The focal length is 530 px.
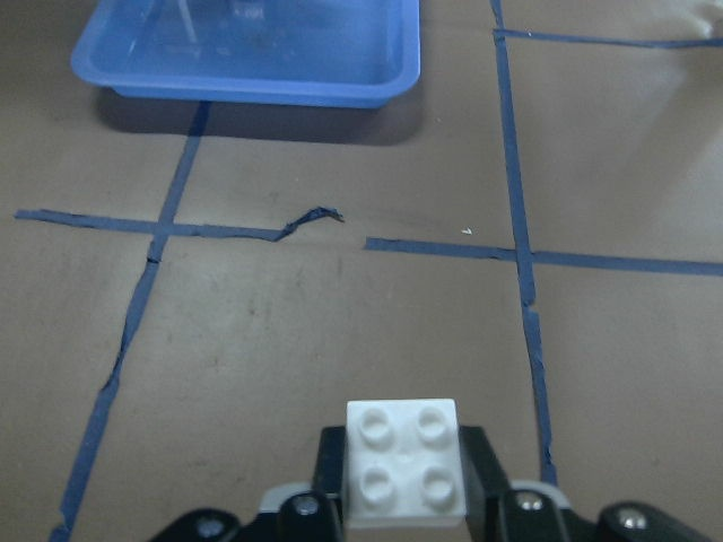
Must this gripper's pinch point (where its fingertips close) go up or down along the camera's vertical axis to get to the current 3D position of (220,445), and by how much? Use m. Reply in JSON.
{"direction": "down", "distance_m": 0.034}

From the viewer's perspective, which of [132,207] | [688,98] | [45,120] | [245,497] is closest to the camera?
[245,497]

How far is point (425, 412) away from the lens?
0.499 ft

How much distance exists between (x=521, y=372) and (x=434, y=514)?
0.587 ft

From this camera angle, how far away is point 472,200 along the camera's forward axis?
1.211 feet

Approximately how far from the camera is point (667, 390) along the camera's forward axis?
0.978 ft

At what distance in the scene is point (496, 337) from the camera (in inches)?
12.34

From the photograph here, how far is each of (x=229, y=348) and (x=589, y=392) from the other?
0.206m

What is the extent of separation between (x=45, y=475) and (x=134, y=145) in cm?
23.3

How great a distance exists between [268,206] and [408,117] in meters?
0.135

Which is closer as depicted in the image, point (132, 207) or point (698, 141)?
point (132, 207)

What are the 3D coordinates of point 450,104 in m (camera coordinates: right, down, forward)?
(0.069, -0.134, 0.422)

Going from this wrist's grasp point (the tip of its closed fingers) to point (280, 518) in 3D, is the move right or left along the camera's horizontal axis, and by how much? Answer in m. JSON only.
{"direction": "left", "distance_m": 0.029}

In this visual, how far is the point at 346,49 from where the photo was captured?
0.457 m

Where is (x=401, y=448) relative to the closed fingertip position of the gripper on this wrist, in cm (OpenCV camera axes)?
(-0.1, -0.8, -1.3)

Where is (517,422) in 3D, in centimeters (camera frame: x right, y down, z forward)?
(8.4, 8.3, 28.6)

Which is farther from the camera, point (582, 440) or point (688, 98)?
point (688, 98)

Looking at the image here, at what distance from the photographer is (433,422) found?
15.1 centimetres

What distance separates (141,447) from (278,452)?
0.072 meters

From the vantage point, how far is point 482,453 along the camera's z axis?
140 mm

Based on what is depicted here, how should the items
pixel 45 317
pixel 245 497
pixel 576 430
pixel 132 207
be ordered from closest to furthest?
1. pixel 245 497
2. pixel 576 430
3. pixel 45 317
4. pixel 132 207

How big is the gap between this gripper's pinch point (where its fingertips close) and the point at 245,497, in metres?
0.138

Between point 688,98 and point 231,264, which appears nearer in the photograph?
point 231,264

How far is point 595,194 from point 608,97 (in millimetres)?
111

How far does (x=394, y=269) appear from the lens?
1.106ft

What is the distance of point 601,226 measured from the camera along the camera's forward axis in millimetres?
359

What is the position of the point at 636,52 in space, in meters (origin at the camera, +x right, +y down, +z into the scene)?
(0.242, -0.194, 0.465)
